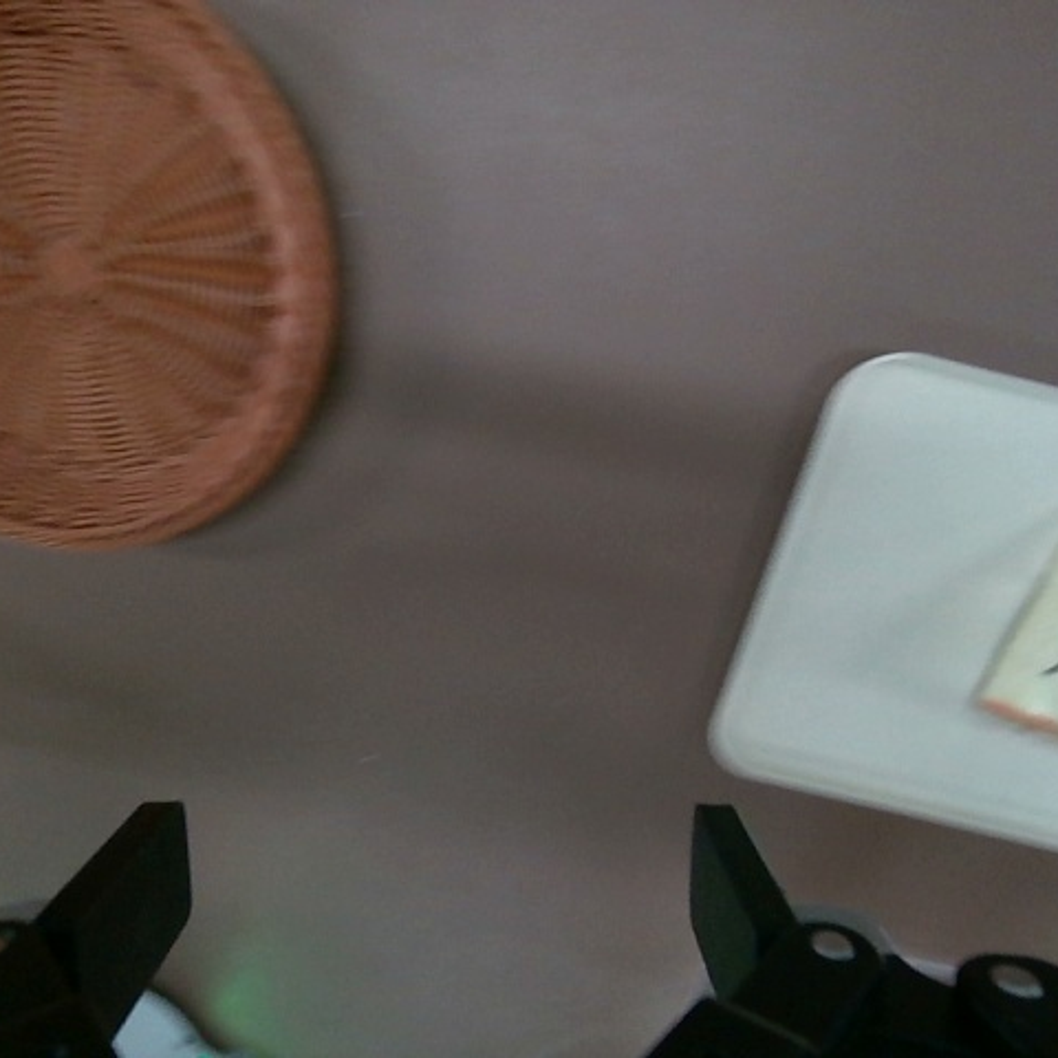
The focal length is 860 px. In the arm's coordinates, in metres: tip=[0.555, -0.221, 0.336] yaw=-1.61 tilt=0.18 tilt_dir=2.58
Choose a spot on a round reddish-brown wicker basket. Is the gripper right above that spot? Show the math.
Round reddish-brown wicker basket: at (67, 252)
Going straight down, the gripper lands at: (539, 446)
Offset right in the image ≈ -0.250 m
Offset up in the image ≈ 0.105 m
Image right, in the arm's axes = (cos(yaw), sin(yaw)) = (cos(-1.61), sin(-1.61)) = (-0.039, -0.999)
Image up, in the arm's axes = (-sin(yaw), cos(yaw)) = (0.999, -0.039)
Move = offset right × image right + offset up × image up = -0.250 × (-0.039, -0.999) + 0.105 × (0.999, -0.039) = (0.115, 0.246) m
Goal = tip + move = (0.555, -0.221) + (0.115, 0.246) = (0.670, 0.025) m
Length of the move = √(0.115² + 0.246²) = 0.272 m
Lined up (within 0.02 m)? 0.272 ≥ 0.02, so no
